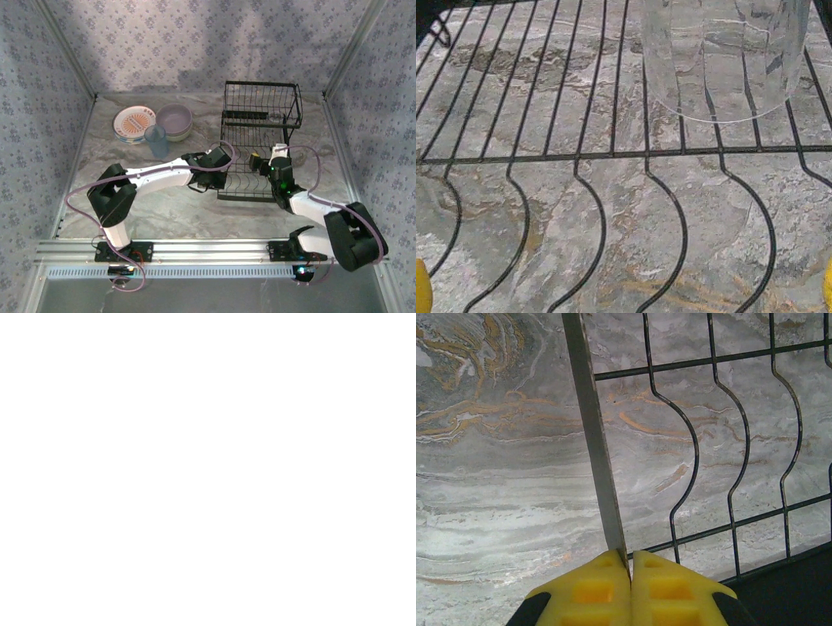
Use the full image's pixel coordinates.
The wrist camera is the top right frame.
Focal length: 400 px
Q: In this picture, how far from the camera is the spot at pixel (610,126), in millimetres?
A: 243 millimetres
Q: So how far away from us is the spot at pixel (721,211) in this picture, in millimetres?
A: 200 millimetres
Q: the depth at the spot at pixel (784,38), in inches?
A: 6.9 inches
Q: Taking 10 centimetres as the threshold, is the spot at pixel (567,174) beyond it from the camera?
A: Yes
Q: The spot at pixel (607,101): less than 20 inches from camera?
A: Yes
